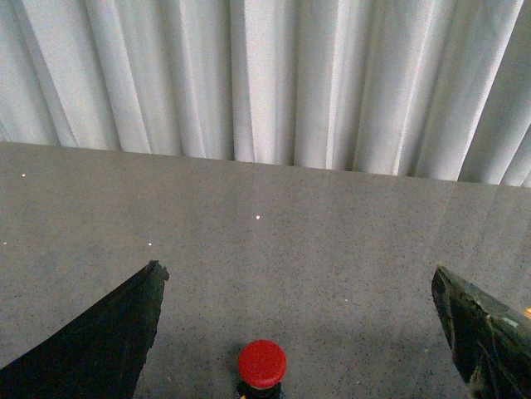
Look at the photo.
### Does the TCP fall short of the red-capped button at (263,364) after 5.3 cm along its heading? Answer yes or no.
Yes

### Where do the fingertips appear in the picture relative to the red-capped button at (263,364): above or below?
Above

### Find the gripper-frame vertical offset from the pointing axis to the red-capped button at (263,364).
Down by 16.2 cm

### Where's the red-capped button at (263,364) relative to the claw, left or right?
Left

